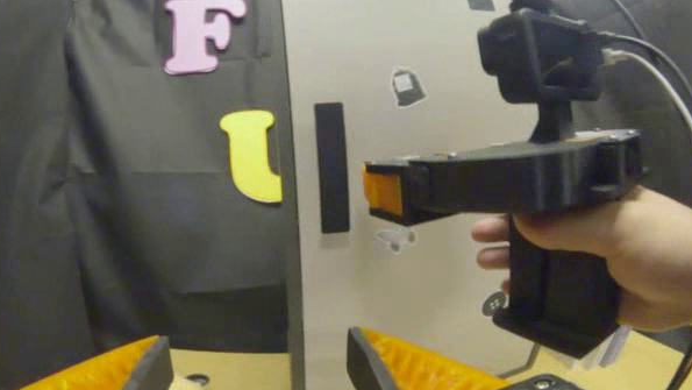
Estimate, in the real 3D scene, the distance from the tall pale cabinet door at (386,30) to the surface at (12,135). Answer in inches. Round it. 38
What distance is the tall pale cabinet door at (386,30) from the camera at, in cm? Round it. 43
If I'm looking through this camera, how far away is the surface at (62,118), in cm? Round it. 88
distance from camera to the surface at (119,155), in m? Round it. 0.96
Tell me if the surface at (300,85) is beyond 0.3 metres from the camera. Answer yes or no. yes
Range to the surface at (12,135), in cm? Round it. 67
